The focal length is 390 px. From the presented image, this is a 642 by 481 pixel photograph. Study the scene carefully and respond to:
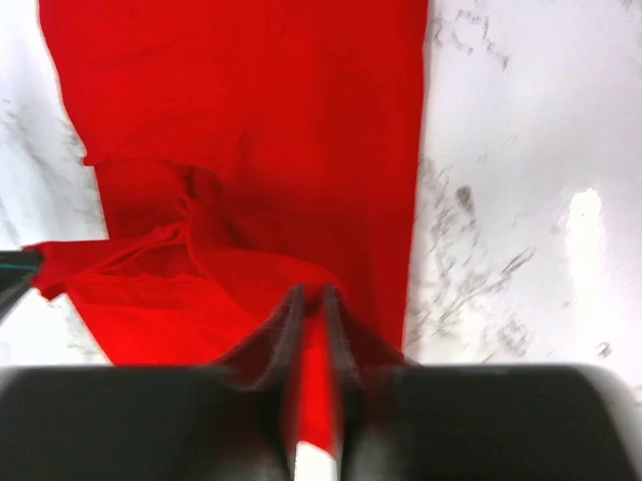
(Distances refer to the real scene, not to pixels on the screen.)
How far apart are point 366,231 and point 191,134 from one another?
0.13 metres

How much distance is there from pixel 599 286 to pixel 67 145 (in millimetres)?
377

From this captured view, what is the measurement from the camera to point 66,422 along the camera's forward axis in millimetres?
31

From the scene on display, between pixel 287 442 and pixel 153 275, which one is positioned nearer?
pixel 287 442

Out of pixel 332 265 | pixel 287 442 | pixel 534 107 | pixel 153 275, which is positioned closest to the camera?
pixel 287 442

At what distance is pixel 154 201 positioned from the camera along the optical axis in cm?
28.1

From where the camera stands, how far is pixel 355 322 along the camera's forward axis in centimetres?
10.5

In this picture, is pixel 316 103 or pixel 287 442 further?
pixel 316 103

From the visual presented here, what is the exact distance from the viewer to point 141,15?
0.775ft

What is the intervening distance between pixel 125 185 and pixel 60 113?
0.09 m

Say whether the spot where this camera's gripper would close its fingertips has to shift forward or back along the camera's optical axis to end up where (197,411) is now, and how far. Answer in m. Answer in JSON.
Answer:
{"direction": "back", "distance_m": 0.112}

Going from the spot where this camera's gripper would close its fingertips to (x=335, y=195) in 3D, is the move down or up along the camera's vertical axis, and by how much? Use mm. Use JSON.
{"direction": "up", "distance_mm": 46}

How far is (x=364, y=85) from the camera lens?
0.625 ft

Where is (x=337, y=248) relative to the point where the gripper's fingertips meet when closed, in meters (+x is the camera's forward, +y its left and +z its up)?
(0.073, -0.012, 0.017)

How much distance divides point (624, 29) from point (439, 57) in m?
0.07

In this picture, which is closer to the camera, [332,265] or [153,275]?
[332,265]

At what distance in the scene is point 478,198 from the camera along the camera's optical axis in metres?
0.19

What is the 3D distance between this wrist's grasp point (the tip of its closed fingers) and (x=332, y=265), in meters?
0.07

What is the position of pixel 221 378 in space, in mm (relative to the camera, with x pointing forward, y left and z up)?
(41, 10, -14)

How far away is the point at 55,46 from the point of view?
27.4 centimetres

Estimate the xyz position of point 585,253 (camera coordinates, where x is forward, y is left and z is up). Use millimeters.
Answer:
(175, -120, -5)

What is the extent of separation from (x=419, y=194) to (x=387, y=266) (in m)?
0.04

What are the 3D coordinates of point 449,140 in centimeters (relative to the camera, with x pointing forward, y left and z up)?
(18.8, -6.3, 4.8)

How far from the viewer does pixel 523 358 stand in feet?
0.66

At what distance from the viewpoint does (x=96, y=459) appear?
3.0 cm

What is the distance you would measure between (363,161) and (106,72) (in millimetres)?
192

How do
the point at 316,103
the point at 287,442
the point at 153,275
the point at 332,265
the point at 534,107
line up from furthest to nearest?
the point at 153,275 → the point at 332,265 → the point at 316,103 → the point at 534,107 → the point at 287,442
